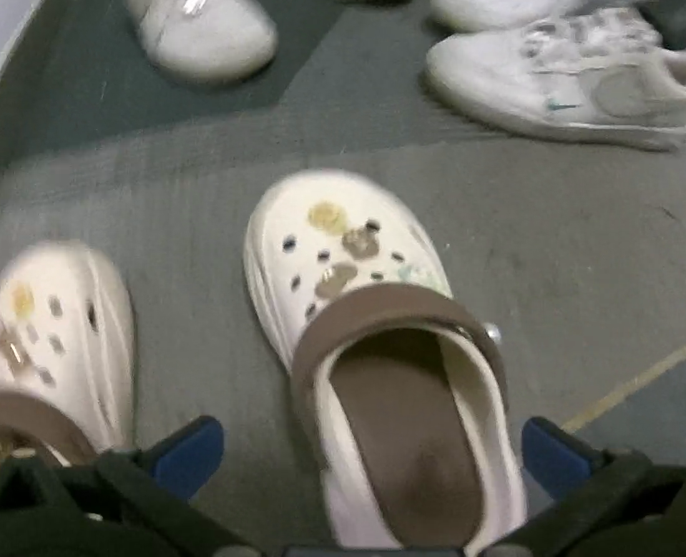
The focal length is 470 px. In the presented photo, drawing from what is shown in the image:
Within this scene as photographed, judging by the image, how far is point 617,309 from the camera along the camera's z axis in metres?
0.297

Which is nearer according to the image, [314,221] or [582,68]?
[314,221]

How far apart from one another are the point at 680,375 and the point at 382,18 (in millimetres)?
450

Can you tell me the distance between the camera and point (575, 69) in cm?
31.6

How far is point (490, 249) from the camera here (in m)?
0.318

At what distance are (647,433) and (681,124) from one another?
0.940ft

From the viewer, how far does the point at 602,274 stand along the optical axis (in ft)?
1.016

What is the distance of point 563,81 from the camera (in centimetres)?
32.6

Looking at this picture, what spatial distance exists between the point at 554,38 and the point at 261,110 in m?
0.260

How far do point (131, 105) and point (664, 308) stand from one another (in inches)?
19.76

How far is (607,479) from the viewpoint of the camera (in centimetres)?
7.4

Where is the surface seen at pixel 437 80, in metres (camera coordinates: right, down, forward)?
(0.078, -0.171, 0.364)

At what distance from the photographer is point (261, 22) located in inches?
15.15

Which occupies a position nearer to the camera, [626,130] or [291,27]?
[626,130]

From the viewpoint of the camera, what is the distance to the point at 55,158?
36.6 cm

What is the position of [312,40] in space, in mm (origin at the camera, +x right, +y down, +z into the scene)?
(-34, -244, 428)

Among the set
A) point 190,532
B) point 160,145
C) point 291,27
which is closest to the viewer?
point 190,532

